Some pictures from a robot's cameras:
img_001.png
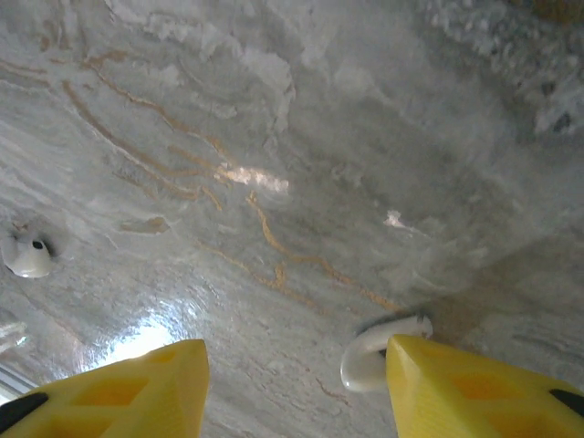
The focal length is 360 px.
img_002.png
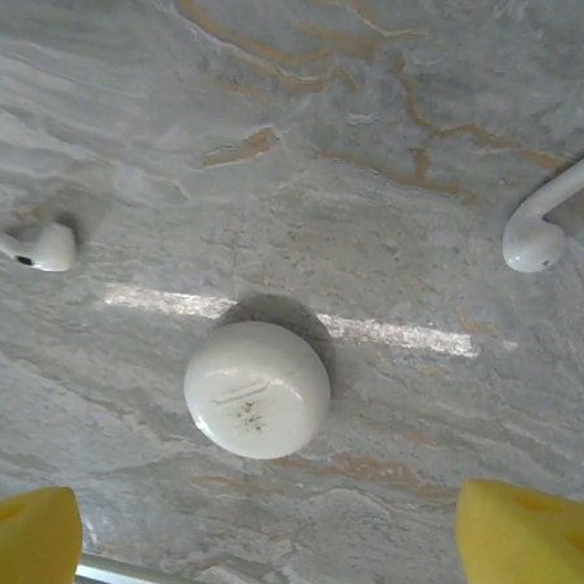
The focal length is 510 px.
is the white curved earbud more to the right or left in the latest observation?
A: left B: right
A
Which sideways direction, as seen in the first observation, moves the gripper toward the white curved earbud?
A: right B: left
B
